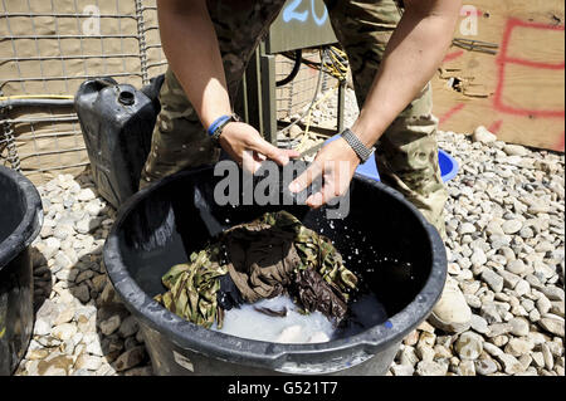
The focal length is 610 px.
> Ranking the wet camouflage clothing seen at (260, 272) and the blue plastic container by distance from the camera, which comes out farther?
blue plastic container
> Which of these is closer to the viewer: the wristwatch seen at (357, 145) or the spot at (188, 152)?
wristwatch seen at (357, 145)
> How much larger is the depth of the spot at (349, 326) than that of the spot at (424, 57) in cm? Number only.
28
> How far is the black jerry can from where the picture was taken in cm? Number only.
154
> From the camera, how far is the spot at (454, 214) in cm? Number only.
184
> Could you tell me how far apart the wet camouflage clothing seen at (260, 272) and the blue plastic container seen at (442, 160) really are in cm? Number only.
89
